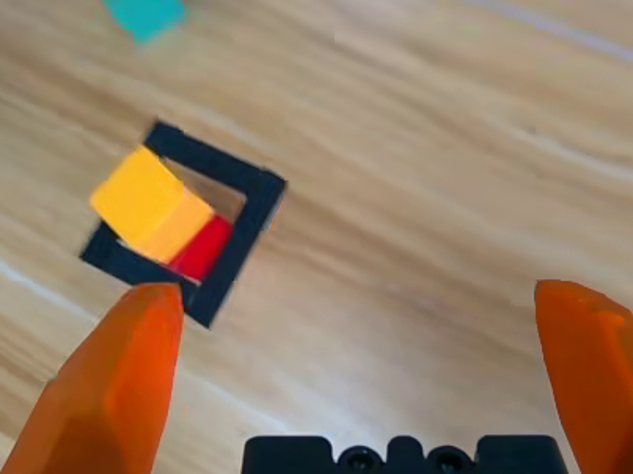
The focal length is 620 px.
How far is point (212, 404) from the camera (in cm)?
36.2
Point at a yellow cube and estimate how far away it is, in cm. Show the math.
Position in the image: (148, 201)
Edges: (113, 173), (187, 243)
Size in pixels = √((187 − 113)² + (243 − 173)²) = 102 px
Physical size ≈ 5.1 cm
Depth = focal length × physical size ÷ size in pixels = 620 × 5.1 ÷ 102 = 31.0 cm
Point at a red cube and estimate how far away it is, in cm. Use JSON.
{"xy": [206, 251], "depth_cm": 36.1}
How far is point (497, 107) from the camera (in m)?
0.366
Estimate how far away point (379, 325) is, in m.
0.355
